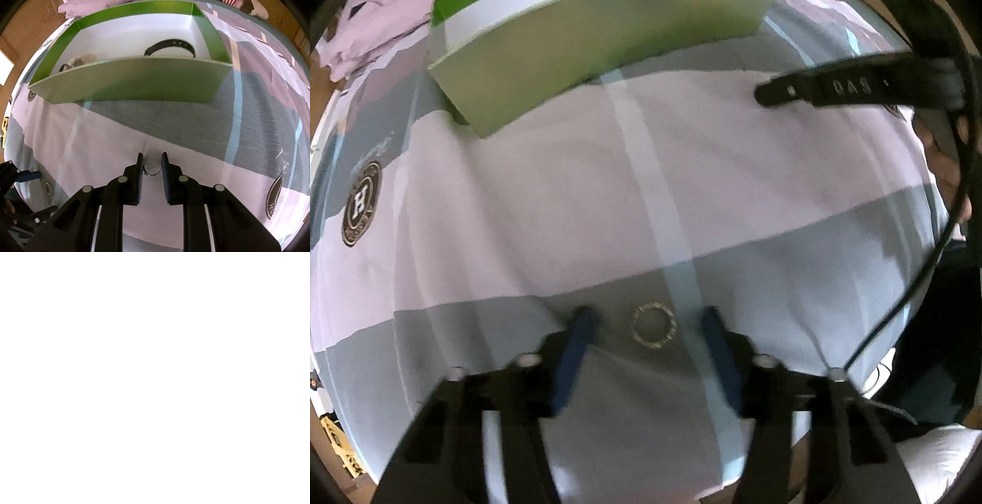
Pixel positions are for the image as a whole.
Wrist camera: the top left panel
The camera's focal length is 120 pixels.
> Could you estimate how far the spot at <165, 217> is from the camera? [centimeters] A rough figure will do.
11
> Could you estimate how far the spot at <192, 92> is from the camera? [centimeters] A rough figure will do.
12
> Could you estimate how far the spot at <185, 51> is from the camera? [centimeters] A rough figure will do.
17
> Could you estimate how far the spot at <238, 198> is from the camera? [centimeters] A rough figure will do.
10
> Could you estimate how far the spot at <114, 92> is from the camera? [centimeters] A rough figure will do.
13
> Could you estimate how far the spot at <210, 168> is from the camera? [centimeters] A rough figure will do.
12
